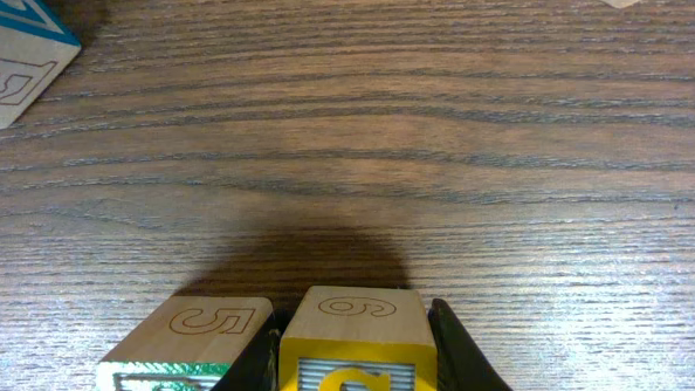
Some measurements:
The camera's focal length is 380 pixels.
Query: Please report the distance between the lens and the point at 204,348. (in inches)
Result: Approximately 3.2 inches.
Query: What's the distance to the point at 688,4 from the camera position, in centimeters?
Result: Approximately 9.1 centimeters.
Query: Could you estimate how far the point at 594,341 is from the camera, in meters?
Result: Approximately 0.107 meters.
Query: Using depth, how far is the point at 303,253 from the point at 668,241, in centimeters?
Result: Approximately 10.0 centimeters.
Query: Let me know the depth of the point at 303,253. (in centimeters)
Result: Approximately 10.5 centimeters.
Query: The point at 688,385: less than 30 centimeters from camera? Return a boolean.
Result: True
